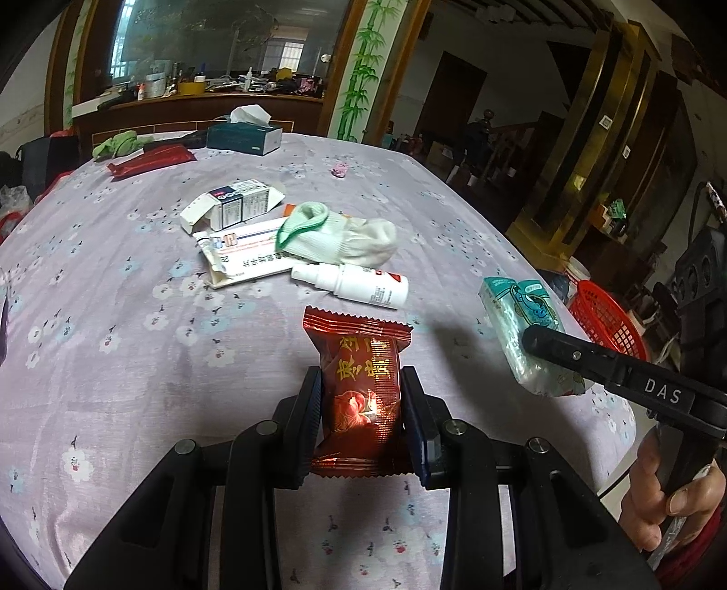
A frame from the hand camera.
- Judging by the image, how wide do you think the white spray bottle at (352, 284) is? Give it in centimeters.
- 2.9cm
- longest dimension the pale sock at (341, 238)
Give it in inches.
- 4.0in
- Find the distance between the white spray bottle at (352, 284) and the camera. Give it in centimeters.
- 23.1cm
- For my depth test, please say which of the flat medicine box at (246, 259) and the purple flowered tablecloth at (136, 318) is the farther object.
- the flat medicine box
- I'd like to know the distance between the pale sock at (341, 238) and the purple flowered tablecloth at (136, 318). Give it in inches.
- 7.3in
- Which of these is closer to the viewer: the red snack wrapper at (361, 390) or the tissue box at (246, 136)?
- the red snack wrapper
